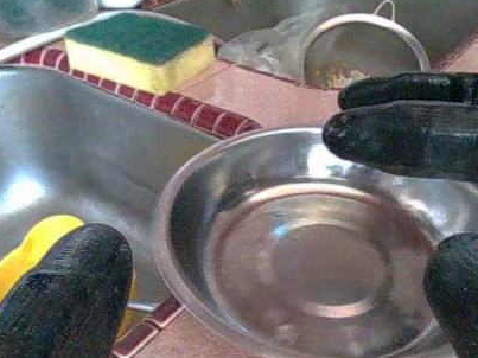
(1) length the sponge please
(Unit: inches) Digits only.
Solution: 4.2
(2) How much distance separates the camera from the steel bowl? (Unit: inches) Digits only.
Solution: 8.7
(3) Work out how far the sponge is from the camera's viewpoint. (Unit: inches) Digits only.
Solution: 13.5
